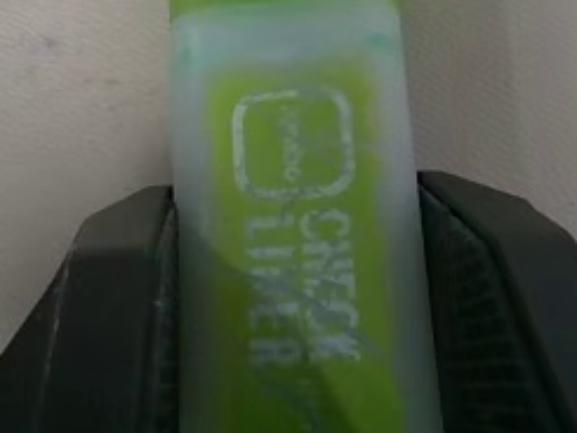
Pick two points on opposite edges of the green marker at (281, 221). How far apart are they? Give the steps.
True size ≈ 2.2 cm
Edges: (181, 222), (417, 220)
Size in the image = √((417 − 181)² + (222 − 220)²) = 236 px
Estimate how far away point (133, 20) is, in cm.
11.4
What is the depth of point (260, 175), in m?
0.086
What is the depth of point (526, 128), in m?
0.106
